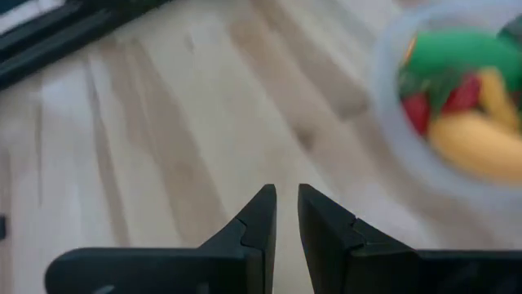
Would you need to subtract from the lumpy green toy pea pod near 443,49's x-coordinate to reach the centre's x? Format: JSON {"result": "yes"}
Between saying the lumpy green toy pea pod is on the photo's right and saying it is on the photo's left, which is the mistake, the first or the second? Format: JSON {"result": "the second"}
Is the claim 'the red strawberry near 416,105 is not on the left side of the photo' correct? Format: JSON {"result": "yes"}
